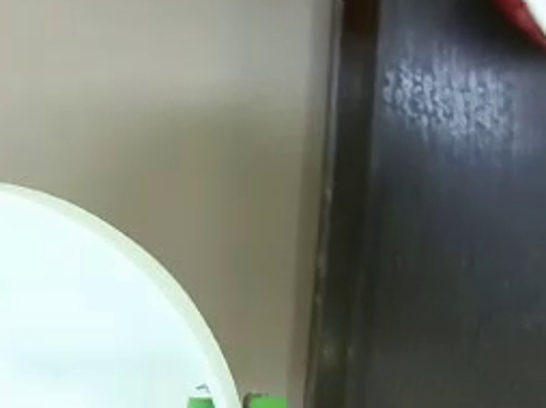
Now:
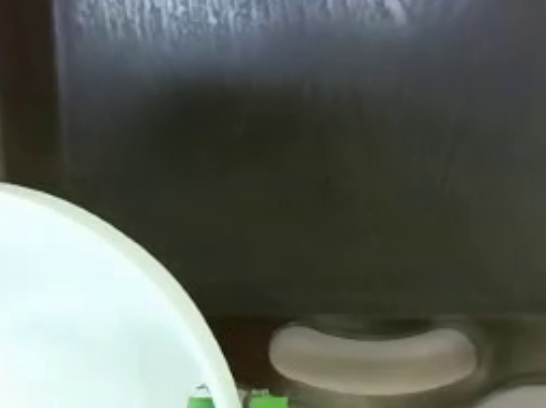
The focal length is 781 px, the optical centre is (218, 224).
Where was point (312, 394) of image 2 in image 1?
out of view
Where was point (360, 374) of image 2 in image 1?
out of view
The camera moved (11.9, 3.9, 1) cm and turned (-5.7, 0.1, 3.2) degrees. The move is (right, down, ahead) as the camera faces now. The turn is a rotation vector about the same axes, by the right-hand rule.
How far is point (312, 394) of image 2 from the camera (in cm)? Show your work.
Same point in image 1: out of view, so can't triangulate
Estimated depth ~ 31.0 cm
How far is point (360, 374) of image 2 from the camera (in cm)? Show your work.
Same point in image 1: out of view, so can't triangulate
Estimated depth ~ 31.7 cm
